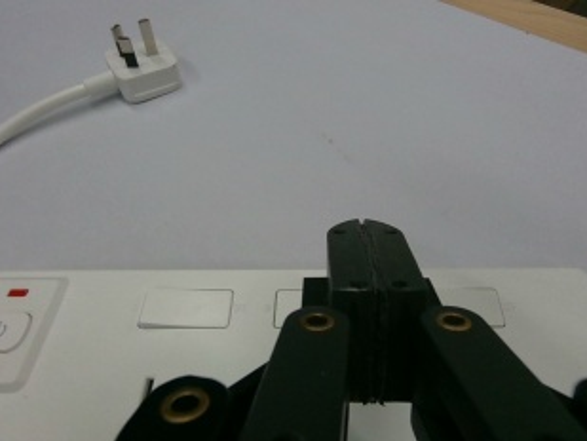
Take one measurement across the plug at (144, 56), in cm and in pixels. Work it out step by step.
True size ≈ 3.7 cm
Edges: (112, 73), (166, 46)
Size in the image = √((166 − 112)² + (73 − 46)²) = 60 px
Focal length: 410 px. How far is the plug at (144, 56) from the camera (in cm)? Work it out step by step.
Distance = focal length × true size / size in the image = 410 × 3.7 / 60 = 25.3 cm
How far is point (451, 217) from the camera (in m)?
0.186
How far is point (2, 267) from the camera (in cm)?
17.4
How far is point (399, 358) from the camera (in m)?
0.077
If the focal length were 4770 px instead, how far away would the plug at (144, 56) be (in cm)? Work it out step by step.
Distance = focal length × true size / size in the image = 4770 × 3.7 / 60 = 294.1 cm
